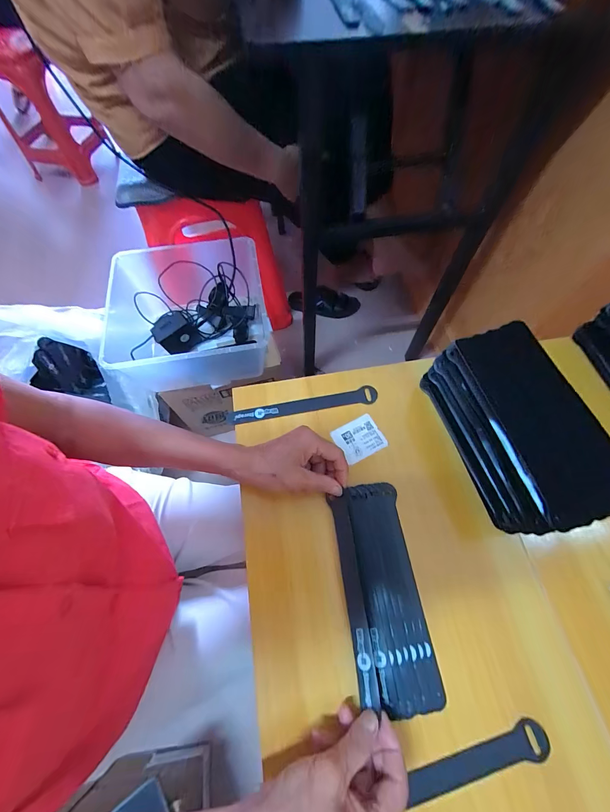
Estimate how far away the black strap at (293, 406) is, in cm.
40.3
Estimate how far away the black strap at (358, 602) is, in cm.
30.6
